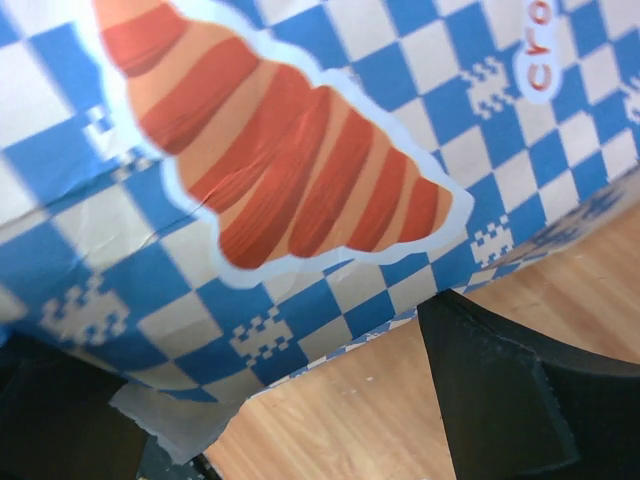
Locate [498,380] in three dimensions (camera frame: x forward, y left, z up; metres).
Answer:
(0.085, -0.040, -0.031)

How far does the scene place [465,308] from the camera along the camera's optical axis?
0.356 feet

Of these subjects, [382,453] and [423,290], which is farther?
[382,453]

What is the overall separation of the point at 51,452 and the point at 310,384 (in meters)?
0.223

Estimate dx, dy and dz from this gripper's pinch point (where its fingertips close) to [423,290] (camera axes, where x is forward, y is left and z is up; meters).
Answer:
(-0.055, -0.032, 0.007)

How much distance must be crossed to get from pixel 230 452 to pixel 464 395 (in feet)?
0.820

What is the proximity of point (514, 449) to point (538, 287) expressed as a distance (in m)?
0.201

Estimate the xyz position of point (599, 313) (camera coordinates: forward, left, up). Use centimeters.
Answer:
(24.0, -17.6, -4.7)

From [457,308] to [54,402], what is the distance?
0.098m

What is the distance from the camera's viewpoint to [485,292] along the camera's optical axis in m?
0.258

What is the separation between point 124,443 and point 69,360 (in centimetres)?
3.8

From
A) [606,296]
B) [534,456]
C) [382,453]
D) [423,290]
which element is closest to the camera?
[534,456]

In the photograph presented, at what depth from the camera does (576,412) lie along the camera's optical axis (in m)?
0.059

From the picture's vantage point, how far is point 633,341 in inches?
9.23

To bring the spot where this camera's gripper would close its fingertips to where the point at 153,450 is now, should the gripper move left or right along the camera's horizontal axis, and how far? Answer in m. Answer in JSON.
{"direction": "left", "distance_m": 0.126}

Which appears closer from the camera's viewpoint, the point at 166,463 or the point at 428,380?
the point at 428,380

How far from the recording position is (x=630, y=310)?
9.29 inches

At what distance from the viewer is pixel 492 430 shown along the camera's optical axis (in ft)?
0.286

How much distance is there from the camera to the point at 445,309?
0.118 metres

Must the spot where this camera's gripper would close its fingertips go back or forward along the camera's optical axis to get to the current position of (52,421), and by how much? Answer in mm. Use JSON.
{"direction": "back", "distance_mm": 74}

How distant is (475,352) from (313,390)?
20.7 cm

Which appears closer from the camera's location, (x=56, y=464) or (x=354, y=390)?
(x=56, y=464)

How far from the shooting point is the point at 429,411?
26.1cm

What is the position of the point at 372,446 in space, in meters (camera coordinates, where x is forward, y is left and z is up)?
(0.268, -0.038, -0.145)

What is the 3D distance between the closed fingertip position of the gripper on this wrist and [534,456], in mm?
93

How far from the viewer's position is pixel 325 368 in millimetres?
281

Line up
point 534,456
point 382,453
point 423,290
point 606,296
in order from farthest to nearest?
point 382,453 → point 606,296 → point 423,290 → point 534,456
